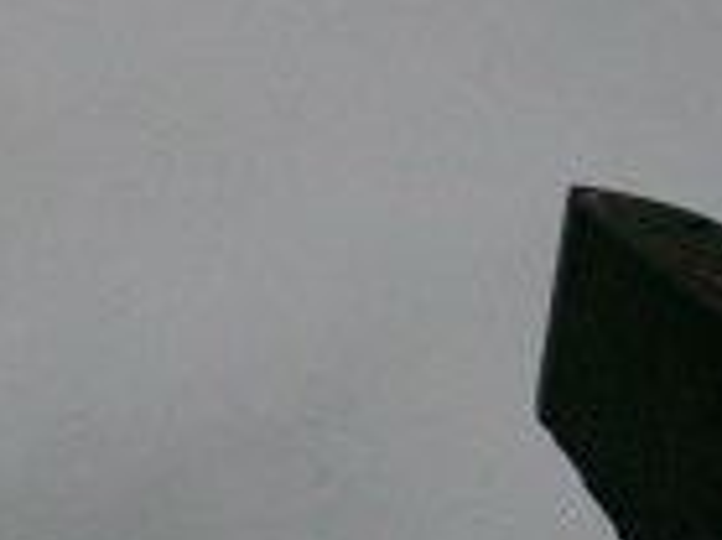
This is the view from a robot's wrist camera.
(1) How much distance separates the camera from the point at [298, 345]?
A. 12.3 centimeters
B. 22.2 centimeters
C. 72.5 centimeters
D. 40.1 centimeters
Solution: B
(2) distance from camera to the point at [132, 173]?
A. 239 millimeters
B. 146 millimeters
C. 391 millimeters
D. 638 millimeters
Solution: A
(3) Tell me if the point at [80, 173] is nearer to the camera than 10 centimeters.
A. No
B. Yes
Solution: A
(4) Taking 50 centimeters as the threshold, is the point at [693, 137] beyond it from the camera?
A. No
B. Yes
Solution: A
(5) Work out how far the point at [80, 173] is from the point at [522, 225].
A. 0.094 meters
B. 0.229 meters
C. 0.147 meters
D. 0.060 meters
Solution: A
